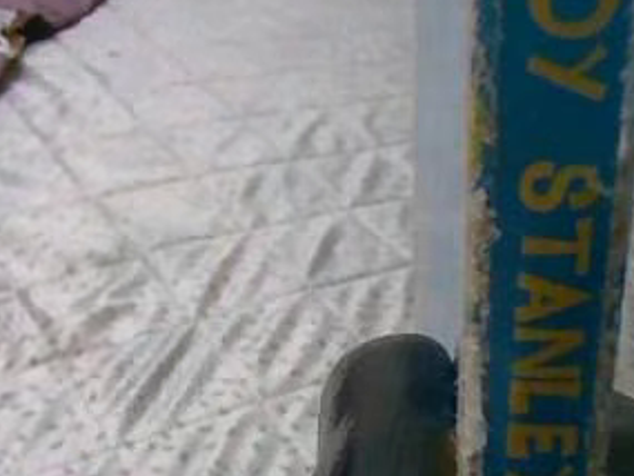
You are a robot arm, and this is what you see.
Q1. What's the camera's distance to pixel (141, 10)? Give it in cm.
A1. 117.9 cm

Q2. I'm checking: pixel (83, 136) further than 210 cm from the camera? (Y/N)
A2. N

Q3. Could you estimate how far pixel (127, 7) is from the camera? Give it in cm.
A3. 118.2 cm

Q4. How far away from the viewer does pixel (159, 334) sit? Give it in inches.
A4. 25.9 in

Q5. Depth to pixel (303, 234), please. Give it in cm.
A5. 78.4 cm

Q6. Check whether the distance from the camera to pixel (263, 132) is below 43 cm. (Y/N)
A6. N

